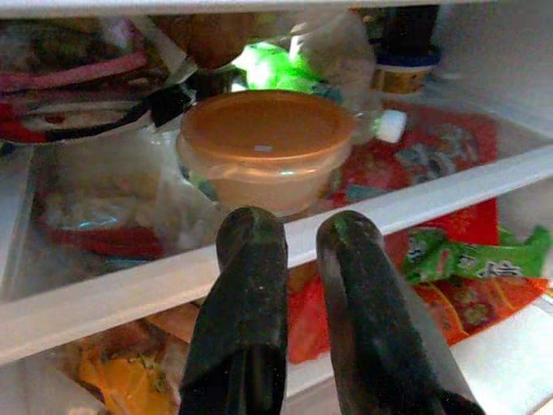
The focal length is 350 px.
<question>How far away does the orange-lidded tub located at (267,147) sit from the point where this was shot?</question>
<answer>0.210 m</answer>
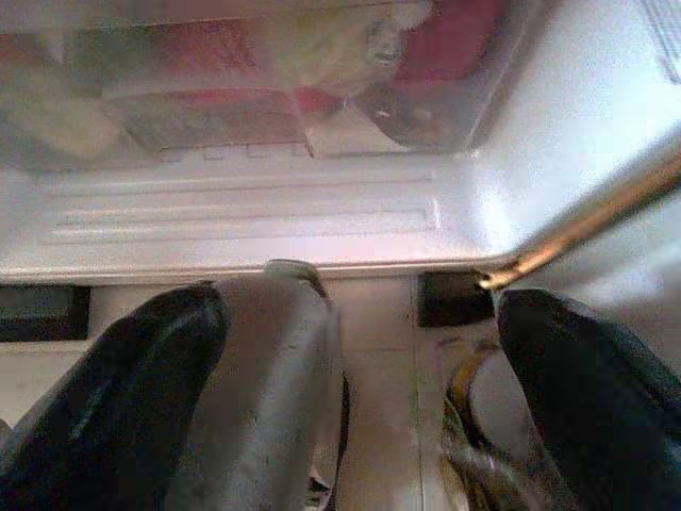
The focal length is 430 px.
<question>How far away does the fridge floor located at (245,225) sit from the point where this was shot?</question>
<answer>0.472 m</answer>
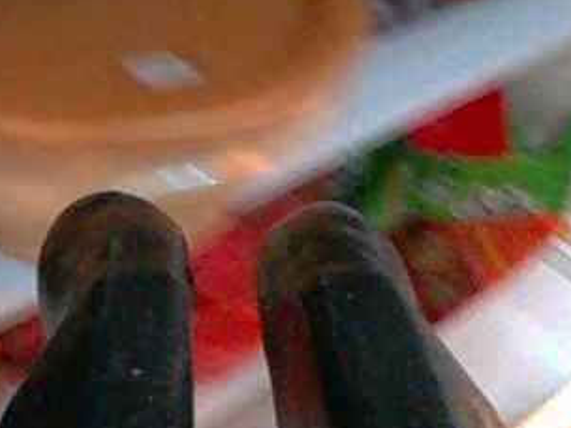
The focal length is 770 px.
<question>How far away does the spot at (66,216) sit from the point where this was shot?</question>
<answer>0.097 m</answer>
